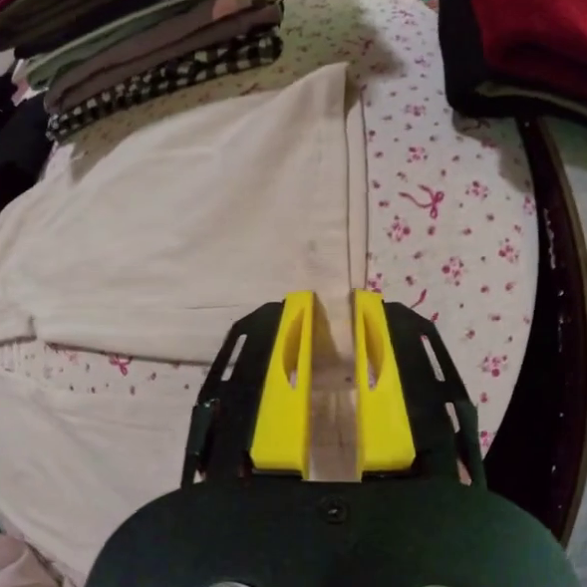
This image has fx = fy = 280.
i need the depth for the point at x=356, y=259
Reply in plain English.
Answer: Close to 257 millimeters.
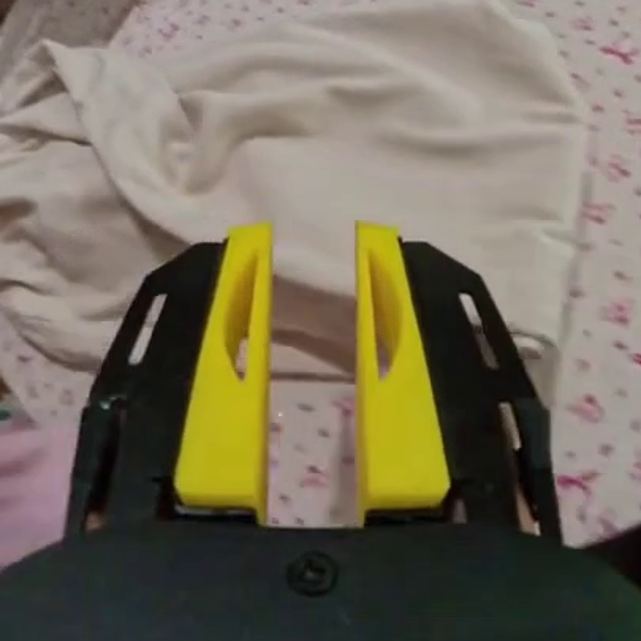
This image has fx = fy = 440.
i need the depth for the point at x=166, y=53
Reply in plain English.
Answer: Close to 553 millimeters.
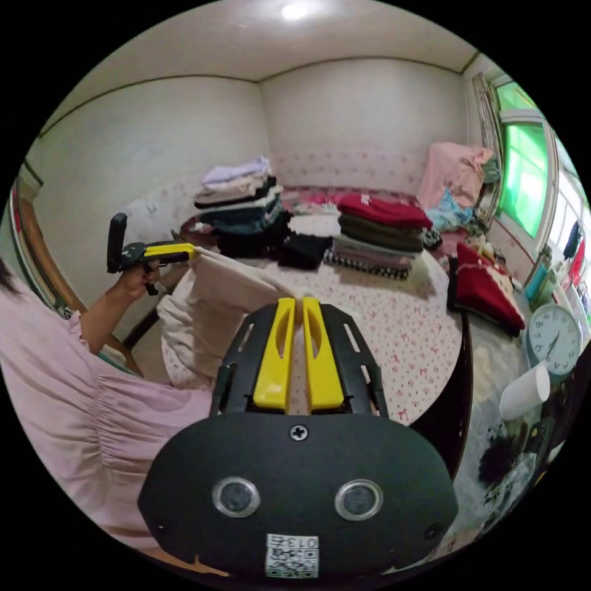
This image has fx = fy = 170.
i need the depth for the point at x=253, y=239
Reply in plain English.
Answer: Close to 1059 millimeters.
